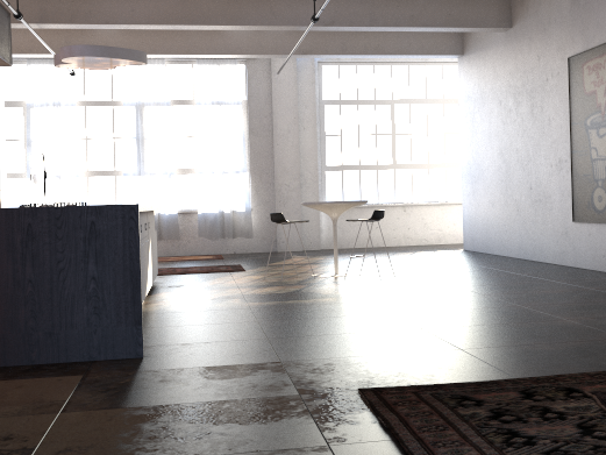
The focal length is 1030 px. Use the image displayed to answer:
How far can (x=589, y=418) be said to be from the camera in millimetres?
4111

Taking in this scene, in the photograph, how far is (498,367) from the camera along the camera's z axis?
5.56 metres

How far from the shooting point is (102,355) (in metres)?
6.63

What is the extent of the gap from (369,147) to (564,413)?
666 inches

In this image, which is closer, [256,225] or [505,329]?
[505,329]

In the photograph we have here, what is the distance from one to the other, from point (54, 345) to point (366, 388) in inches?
92.8

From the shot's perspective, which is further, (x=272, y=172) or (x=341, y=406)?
(x=272, y=172)

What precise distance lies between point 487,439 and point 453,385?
3.85ft

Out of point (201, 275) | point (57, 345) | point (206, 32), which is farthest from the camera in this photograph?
point (206, 32)

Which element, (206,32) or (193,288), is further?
(206,32)

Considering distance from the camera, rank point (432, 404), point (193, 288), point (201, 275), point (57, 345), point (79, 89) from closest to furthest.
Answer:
point (432, 404) → point (57, 345) → point (193, 288) → point (201, 275) → point (79, 89)

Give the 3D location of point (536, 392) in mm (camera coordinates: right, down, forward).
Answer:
(1084, 770, 4707)

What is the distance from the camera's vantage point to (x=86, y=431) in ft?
14.8

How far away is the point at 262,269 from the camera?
594 inches

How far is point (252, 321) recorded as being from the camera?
8.37 m

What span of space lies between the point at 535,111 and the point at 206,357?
898cm

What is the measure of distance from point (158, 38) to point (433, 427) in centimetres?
1424

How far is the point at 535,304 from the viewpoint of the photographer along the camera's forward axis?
8.68 meters

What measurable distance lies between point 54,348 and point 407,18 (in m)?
9.71

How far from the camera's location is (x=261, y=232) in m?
20.5

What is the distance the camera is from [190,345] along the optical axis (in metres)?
7.14

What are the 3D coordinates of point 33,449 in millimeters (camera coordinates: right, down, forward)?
(-1042, 869, 4233)

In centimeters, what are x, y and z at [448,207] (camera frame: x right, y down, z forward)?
(298, -41, 2102)
